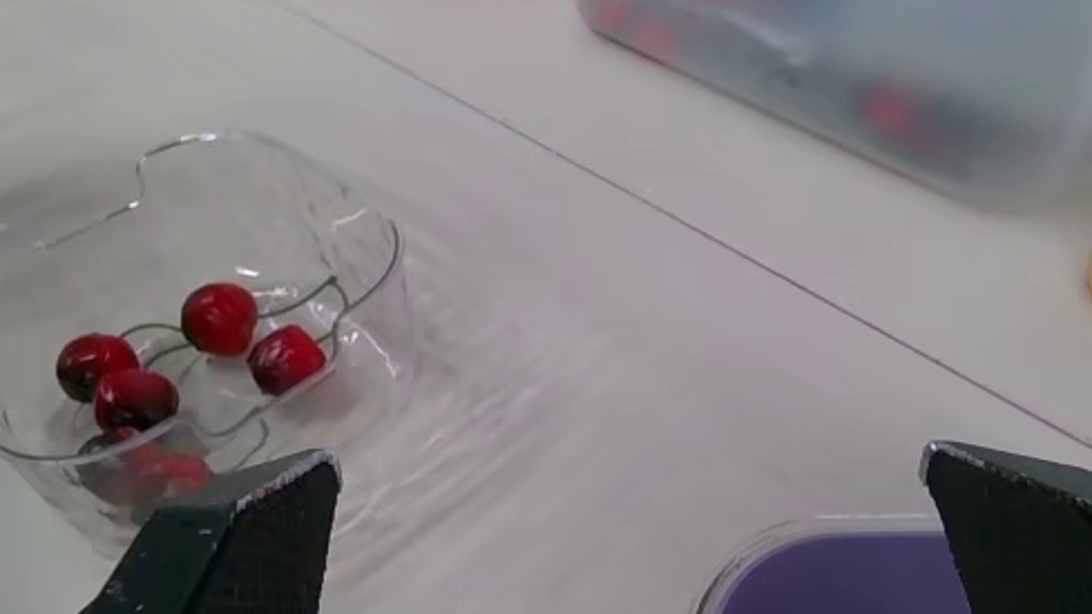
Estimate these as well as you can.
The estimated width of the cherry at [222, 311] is three centimetres.
